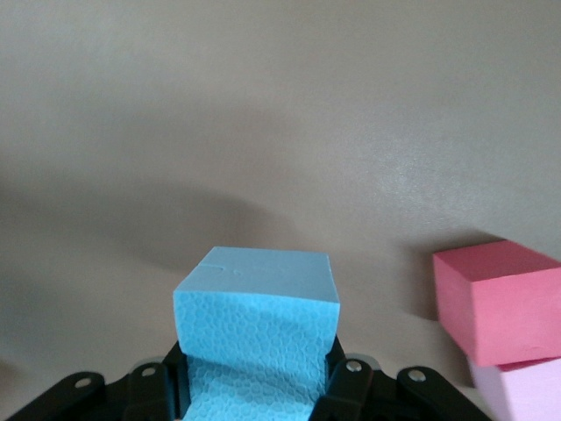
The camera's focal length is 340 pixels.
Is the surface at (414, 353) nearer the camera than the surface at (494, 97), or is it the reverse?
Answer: the surface at (494, 97)
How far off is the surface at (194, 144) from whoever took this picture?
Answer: about 25.2 cm
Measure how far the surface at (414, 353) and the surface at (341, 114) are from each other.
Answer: about 20.2 cm
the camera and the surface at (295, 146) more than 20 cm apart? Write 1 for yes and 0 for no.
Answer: 1
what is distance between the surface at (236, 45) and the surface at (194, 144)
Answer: about 7.6 cm
